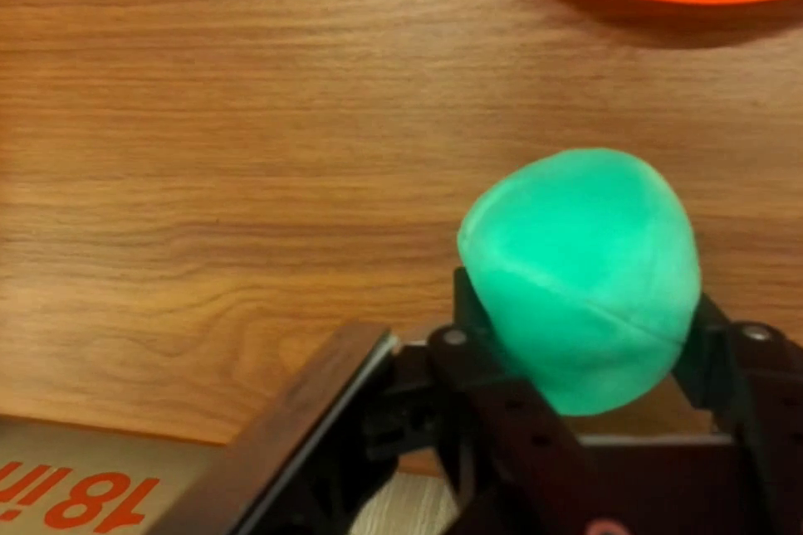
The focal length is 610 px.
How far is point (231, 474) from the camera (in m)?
0.087
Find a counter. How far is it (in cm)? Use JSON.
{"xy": [183, 148], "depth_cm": 22.6}
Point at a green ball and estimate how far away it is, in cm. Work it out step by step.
Position in the image: (590, 223)
Endpoints: (492, 325), (692, 229)
Size in pixels = √((692 - 492)² + (325 - 229)²) = 222 px
True size ≈ 5.3 cm
Depth = focal length · true size / size in pixels = 610 · 5.3 / 222 = 14.6 cm
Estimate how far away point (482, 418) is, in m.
0.094
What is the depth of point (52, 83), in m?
0.235
